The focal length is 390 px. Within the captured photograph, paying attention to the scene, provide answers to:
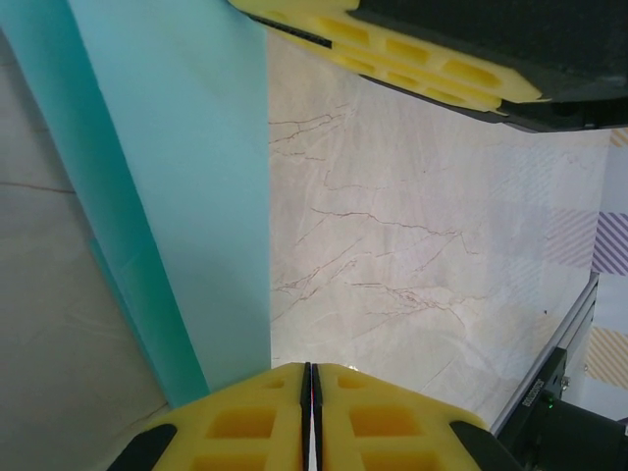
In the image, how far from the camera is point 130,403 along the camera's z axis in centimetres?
8.0

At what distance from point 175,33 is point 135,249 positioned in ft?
0.139

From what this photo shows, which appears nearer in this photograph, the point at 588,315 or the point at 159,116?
the point at 159,116

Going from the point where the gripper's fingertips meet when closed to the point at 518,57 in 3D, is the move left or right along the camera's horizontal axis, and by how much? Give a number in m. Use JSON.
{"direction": "right", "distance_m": 0.026}

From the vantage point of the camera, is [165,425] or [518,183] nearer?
[165,425]

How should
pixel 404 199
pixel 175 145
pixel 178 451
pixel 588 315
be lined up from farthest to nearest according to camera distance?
pixel 588 315
pixel 404 199
pixel 175 145
pixel 178 451

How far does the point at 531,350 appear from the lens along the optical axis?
0.328 meters

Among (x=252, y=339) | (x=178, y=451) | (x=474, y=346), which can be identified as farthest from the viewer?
(x=474, y=346)

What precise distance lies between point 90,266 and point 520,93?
8.2 cm

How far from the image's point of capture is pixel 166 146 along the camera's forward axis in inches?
3.00

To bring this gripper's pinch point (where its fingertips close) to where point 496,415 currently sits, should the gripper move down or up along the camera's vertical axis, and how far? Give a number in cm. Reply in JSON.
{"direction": "down", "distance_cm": 9.6}

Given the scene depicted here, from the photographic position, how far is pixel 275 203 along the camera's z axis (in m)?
0.101

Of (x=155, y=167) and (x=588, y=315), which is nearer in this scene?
(x=155, y=167)

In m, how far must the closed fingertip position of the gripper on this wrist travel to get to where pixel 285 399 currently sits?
0.023

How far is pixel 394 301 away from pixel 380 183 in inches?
1.93

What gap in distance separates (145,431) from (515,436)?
0.328m

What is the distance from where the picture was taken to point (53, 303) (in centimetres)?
6.8

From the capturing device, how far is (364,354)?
142 mm

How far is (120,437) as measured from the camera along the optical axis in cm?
8.0

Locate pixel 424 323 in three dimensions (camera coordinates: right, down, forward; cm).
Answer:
(5.2, 3.9, 17.3)

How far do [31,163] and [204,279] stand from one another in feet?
0.128

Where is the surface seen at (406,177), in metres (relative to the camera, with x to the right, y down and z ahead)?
(0.037, -0.022, 0.144)

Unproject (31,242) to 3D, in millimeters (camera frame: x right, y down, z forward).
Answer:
(-46, 1, 64)

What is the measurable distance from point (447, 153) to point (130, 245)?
0.447 ft

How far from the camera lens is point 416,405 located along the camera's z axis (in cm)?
6.8

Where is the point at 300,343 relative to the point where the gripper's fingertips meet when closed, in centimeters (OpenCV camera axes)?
(-0.3, -0.3, 2.3)

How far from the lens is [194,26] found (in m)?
0.076
